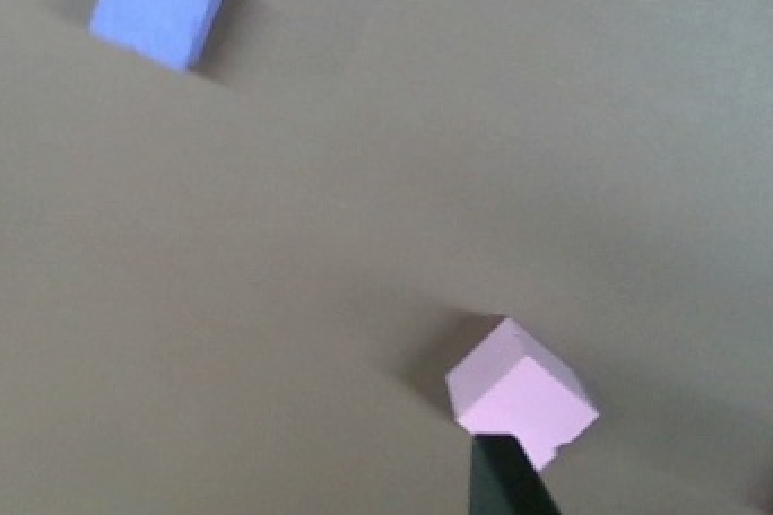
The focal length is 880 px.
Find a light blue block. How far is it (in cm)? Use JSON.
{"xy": [159, 1], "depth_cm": 50.0}
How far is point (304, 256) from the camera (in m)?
0.584
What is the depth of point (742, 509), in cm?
59.7
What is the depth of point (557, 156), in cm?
55.7
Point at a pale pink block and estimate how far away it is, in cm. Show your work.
Location: (511, 387)
Edges: (471, 352), (562, 443)
Apparent size = √((562 - 471)² + (443 - 352)²) = 129 px
Physical size ≈ 7.7 cm
Distance = focal length × physical size / apparent size = 880 × 7.7 / 129 = 52.5 cm
